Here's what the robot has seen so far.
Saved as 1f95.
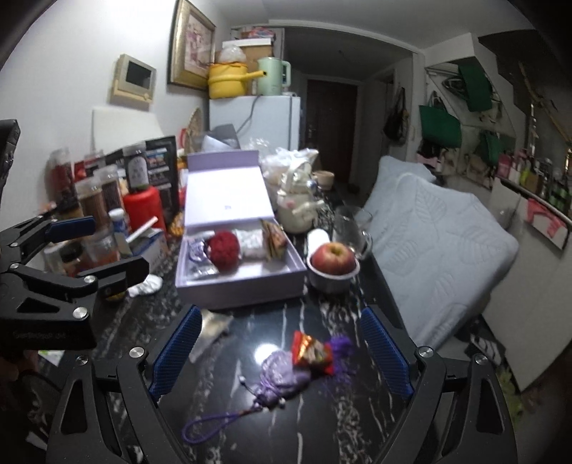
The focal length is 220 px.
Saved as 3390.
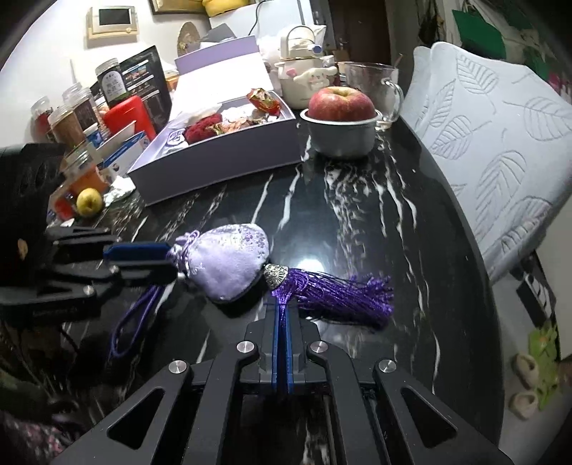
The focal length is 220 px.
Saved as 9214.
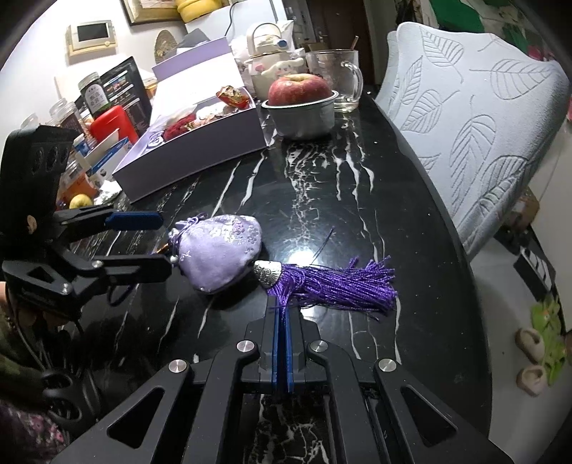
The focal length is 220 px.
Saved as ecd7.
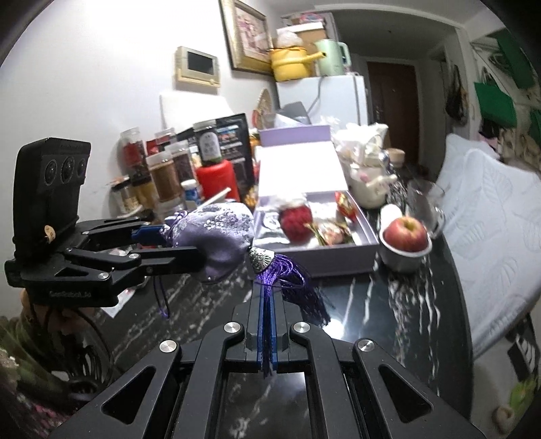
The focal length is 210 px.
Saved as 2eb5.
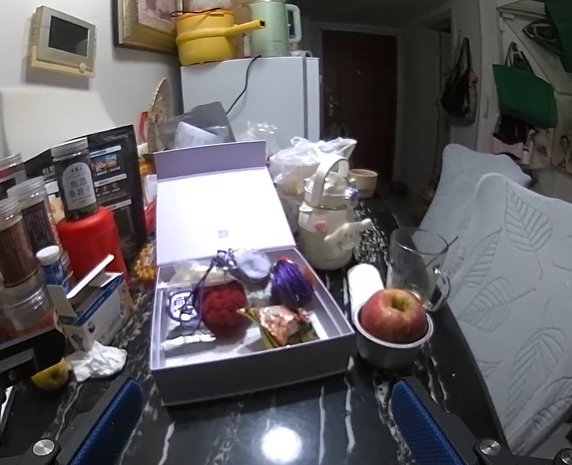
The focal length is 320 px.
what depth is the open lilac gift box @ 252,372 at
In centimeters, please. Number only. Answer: 31.3
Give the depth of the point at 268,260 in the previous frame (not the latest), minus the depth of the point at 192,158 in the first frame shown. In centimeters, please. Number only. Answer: -45.8
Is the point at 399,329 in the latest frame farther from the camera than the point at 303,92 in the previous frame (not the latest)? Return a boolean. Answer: false
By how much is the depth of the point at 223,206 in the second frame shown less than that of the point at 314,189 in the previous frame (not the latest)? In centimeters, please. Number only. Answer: 26.8
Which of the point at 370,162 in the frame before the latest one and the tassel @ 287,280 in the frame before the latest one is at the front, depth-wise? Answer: tassel @ 287,280 in the frame before the latest one
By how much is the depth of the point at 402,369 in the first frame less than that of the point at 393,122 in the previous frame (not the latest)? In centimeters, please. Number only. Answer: 275.3
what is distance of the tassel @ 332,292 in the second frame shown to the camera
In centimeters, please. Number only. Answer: 12.5
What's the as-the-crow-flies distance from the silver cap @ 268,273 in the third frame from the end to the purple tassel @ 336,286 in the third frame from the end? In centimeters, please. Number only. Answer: 4.2
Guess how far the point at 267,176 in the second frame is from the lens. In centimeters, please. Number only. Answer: 24.8
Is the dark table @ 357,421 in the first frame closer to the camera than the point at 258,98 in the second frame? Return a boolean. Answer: true
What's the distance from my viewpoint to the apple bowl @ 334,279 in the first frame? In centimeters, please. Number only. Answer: 35.8
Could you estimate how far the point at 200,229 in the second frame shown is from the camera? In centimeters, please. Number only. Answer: 20.9
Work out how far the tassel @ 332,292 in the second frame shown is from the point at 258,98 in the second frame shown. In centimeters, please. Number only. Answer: 30.9
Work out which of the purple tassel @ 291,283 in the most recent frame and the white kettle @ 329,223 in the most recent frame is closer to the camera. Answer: purple tassel
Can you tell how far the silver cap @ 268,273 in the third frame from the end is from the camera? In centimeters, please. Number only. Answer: 13.6
